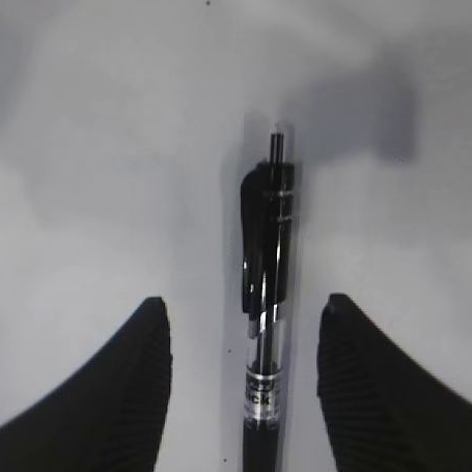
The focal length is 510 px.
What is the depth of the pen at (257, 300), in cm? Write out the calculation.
Physical size ≈ 1.3 cm
Edge pixels: (242, 300), (284, 302)
Apparent size = √((284 - 242)² + (302 - 300)²) = 42 px
Distance from the camera = focal length × physical size / apparent size = 510 × 1.3 / 42 = 15.8 cm
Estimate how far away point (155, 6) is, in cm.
15.0
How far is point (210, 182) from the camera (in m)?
0.159
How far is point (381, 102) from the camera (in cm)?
15.2
